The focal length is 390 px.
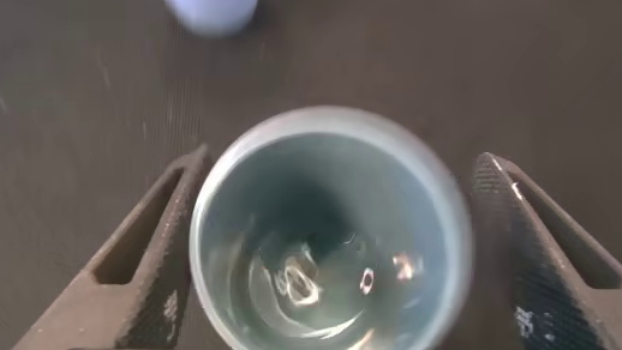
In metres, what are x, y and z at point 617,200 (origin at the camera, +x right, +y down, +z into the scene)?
(0.177, 0.015, 0.220)

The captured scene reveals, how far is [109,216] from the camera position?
0.200 meters

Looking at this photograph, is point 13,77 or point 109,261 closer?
point 109,261

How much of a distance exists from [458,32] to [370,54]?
65mm

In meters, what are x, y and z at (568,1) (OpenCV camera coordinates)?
(0.188, -0.127, 0.282)

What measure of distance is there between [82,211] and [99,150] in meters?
0.034

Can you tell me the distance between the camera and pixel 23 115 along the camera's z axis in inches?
8.52

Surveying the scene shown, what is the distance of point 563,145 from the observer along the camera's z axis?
0.232m

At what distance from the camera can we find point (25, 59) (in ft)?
0.752

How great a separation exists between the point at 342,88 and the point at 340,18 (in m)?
0.054

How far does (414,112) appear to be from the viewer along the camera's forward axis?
23.2cm

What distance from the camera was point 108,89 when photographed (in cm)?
22.5

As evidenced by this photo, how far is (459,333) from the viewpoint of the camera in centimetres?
18.8

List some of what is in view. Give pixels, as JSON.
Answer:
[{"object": "water", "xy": [293, 281]}, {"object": "cup", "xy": [330, 245]}]

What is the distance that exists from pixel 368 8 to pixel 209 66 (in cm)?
11.2

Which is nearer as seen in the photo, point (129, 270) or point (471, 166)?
point (129, 270)

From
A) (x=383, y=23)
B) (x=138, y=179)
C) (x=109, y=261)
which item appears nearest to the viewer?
(x=109, y=261)

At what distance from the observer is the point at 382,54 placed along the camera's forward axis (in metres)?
0.248
